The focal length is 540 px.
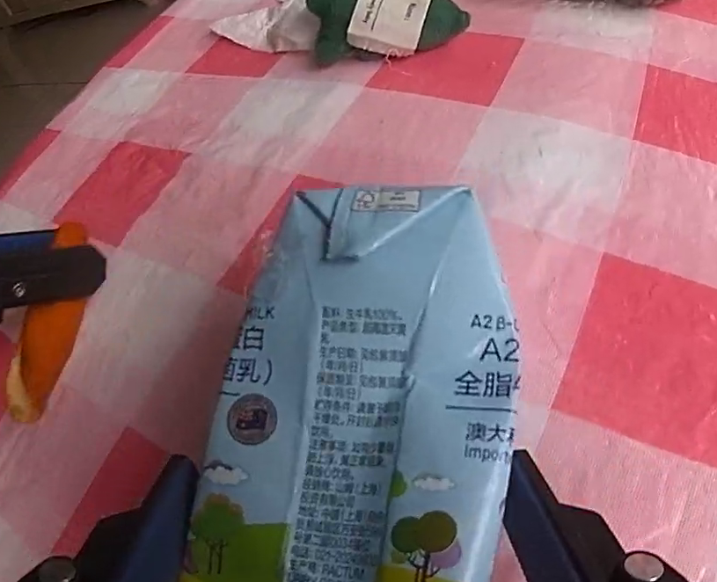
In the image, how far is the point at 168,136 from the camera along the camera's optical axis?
0.233m

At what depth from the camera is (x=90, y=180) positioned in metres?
0.231

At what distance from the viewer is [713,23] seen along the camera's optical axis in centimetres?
20.0

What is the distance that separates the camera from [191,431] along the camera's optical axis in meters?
0.148

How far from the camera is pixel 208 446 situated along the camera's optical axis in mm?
101

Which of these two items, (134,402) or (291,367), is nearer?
(291,367)

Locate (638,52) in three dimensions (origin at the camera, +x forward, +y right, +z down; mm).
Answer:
(197, 121, -106)

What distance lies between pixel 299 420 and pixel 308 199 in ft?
0.159

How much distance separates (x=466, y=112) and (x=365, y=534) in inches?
6.28

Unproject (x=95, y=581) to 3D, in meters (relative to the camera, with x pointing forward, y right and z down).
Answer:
(0.068, -0.041, 0.045)

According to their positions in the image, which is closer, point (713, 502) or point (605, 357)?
point (713, 502)

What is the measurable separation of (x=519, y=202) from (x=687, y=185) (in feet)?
0.197

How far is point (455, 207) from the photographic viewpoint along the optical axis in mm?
110

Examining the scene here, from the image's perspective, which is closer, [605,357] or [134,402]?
[605,357]

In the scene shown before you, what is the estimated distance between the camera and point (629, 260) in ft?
0.476

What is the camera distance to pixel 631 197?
0.157 meters

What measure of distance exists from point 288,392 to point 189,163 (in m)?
0.149

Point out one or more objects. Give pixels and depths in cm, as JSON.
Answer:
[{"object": "peel", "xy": [42, 354], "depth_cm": 16.2}, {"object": "light blue milk carton", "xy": [340, 396], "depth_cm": 9.8}]
